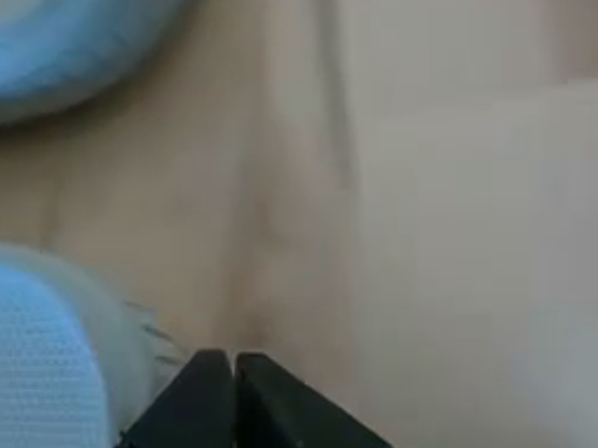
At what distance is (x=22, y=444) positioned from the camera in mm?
123

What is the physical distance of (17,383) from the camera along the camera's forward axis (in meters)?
0.12

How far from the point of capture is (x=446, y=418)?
145mm

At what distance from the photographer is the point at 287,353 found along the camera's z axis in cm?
15.8

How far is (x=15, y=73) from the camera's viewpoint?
16.2 cm

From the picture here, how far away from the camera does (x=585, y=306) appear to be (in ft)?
0.50

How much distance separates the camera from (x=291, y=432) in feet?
0.26

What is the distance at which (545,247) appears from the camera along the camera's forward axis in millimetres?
157
